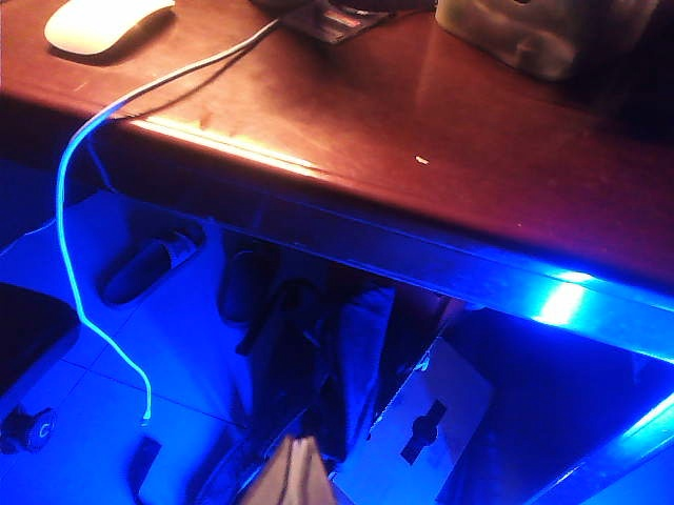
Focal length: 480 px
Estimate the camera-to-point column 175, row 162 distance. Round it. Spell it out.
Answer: Thirty centimetres.
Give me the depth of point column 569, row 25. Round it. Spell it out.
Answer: Thirty-seven centimetres.
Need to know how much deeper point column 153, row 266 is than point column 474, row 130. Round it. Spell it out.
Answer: Eighty-three centimetres.
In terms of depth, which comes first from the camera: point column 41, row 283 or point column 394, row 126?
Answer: Point column 394, row 126.
